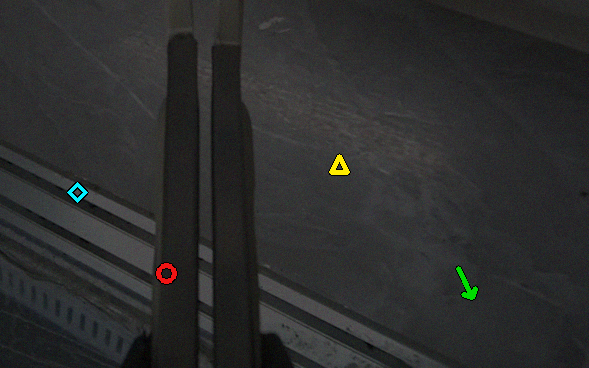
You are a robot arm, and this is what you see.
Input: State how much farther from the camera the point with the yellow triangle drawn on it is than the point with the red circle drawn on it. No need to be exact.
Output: 13 centimetres.
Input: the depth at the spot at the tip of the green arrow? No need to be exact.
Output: 23 centimetres.
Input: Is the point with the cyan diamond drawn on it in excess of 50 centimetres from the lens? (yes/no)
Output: No.
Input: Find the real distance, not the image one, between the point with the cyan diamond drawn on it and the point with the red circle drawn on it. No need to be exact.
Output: 21 centimetres.
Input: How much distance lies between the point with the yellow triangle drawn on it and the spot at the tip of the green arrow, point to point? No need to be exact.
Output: 9 centimetres.
